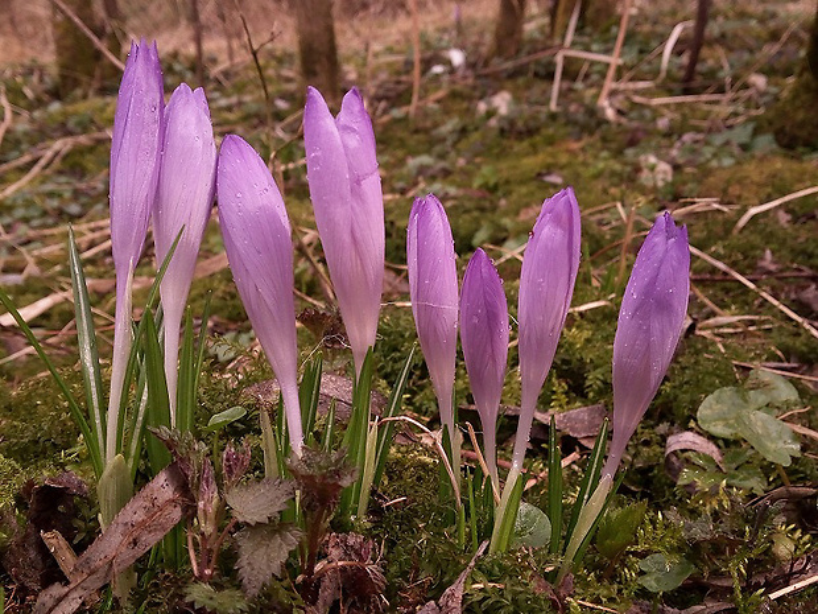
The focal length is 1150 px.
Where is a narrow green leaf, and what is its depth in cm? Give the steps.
Location: (87, 343)
Endpoints: (69, 225), (100, 454)
Span in the image = √((100 − 69)² + (454 − 225)²) = 231 px
Actual span ≈ 6.8 cm
Depth = focal length × actual span ÷ span in the image = 1150 × 6.8 ÷ 231 = 33.9 cm
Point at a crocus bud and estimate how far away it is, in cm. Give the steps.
Location: (133, 200)
Endpoints: (110, 461), (141, 41)
Span in the image = √((141 − 110)² + (461 − 41)²) = 421 px
Actual span ≈ 11.3 cm
Depth = focal length × actual span ÷ span in the image = 1150 × 11.3 ÷ 421 = 30.9 cm
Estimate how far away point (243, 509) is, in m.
0.283
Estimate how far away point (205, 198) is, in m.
0.313
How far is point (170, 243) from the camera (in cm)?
31.7
